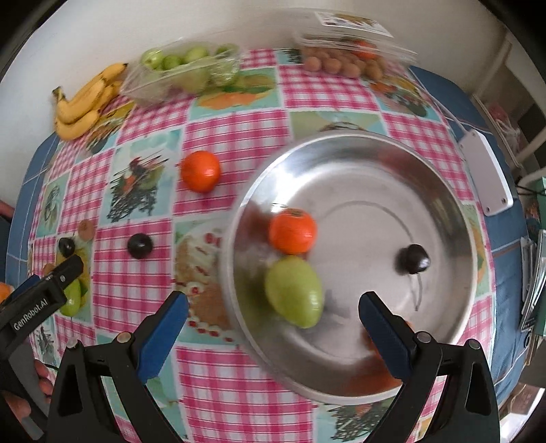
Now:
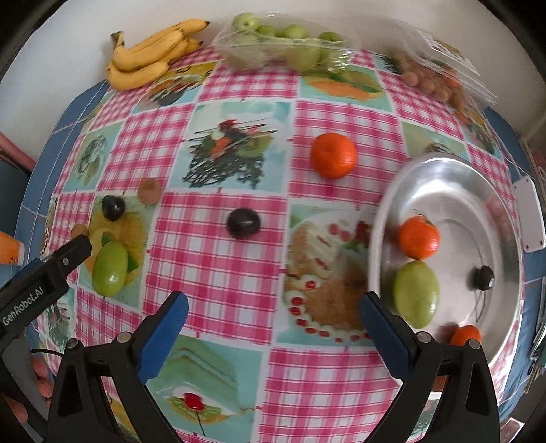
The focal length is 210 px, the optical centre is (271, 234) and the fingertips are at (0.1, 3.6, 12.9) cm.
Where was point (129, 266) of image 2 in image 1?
[82, 291]
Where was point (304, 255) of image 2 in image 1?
[187, 265]
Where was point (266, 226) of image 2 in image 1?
[158, 245]
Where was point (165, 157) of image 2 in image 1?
[96, 200]
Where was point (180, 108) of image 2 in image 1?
[105, 154]
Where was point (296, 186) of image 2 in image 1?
[179, 206]
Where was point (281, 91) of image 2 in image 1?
[175, 120]
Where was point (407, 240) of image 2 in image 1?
[274, 236]
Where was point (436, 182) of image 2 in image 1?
[323, 165]
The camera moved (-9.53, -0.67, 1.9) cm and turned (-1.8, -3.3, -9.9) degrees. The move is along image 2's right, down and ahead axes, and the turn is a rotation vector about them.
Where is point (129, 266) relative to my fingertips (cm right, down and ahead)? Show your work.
In image 1: (82, 291)
Lens distortion: too large to triangulate
Estimated depth ≈ 17.2 cm
Right of the camera ≈ -14.2 cm
Down from the camera ≈ 3.3 cm
Offset = (right, down, depth) - fingertips = (-14.2, 3.3, 17.2) - (0.1, 3.6, 12.9) = (-14.3, -0.3, 4.3) cm
If I closed now, would that point be between the fingertips? no
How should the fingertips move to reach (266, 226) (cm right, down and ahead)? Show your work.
In image 1: (158, 245)
Lens distortion: too large to triangulate
Estimated depth ≈ 17.1 cm
Right of the camera = (x - centre x) · depth / focal length = (266 - 271) · 17.1 / 210 = -0.4 cm
Down from the camera = (y - centre y) · depth / focal length = (226 - 234) · 17.1 / 210 = -0.7 cm
Offset = (right, down, depth) - fingertips = (-0.4, -0.7, 17.1) - (0.1, 3.6, 12.9) = (-0.5, -4.3, 4.2) cm
If I closed now, would that point be between the fingertips? no
